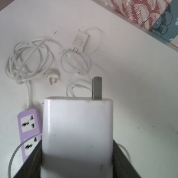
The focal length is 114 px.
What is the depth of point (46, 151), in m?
0.075
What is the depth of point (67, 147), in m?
0.074
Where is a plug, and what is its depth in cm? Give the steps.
Position in the image: (77, 134)
Edge pixels: (42, 129), (112, 130)
Span in pixels = √((112 - 42)² + (130 - 129)²) = 70 px
Real span ≈ 4.8 cm
Depth = focal length · real span / span in pixels = 114 · 4.8 / 70 = 7.8 cm
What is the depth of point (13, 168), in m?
0.283
